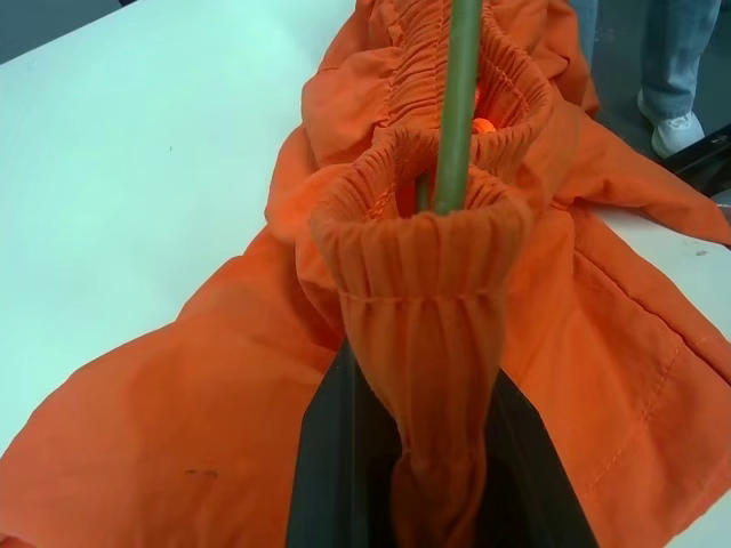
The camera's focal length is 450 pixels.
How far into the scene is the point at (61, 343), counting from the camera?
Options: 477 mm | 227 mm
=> 227 mm
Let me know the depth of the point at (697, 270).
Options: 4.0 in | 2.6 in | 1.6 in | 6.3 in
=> 6.3 in
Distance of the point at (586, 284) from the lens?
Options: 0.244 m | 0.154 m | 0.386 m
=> 0.154 m
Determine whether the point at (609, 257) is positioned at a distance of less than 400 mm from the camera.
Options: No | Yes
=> Yes
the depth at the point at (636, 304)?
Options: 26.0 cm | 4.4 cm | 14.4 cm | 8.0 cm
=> 14.4 cm
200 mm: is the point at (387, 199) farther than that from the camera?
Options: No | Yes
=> No
